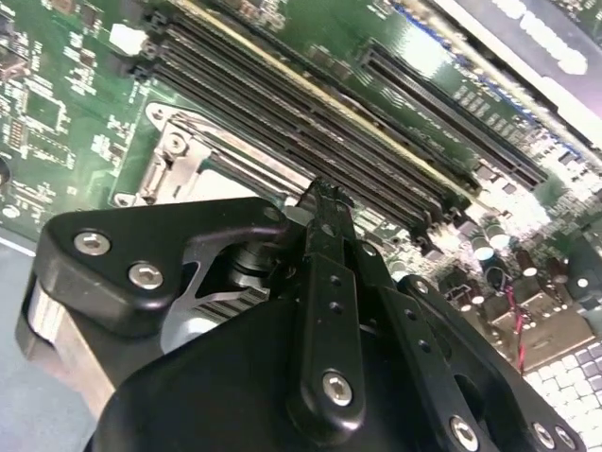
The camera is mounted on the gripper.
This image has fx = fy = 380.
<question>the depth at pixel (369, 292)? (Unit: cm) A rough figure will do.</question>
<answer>10 cm</answer>
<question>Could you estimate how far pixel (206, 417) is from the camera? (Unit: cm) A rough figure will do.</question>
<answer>6 cm</answer>
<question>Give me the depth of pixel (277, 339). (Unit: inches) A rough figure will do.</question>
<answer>3 in</answer>
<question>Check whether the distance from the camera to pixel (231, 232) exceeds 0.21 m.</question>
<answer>no</answer>
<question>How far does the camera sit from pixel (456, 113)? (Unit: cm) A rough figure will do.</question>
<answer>14 cm</answer>
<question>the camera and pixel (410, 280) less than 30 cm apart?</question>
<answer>yes</answer>
